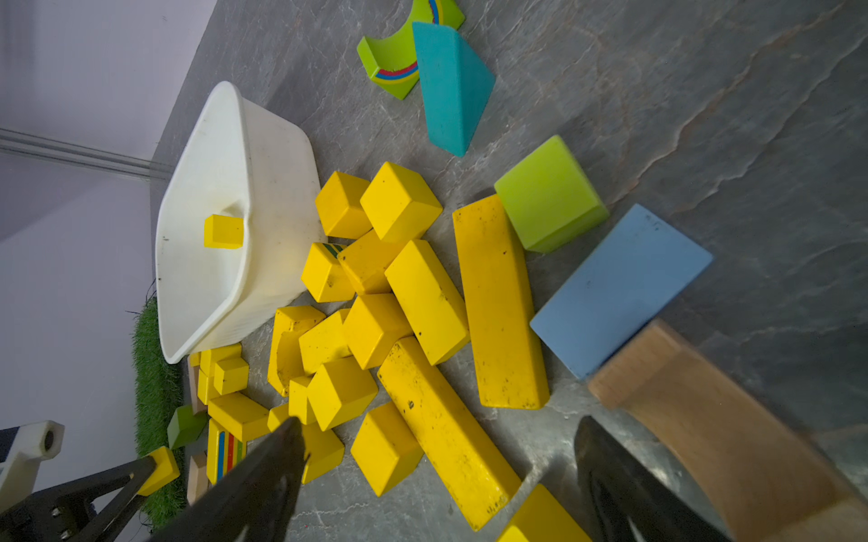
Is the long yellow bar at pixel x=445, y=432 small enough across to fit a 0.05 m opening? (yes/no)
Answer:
yes
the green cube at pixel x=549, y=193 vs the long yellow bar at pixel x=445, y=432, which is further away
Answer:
long yellow bar
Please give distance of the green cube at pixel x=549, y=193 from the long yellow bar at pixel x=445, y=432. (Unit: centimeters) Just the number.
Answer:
12.0
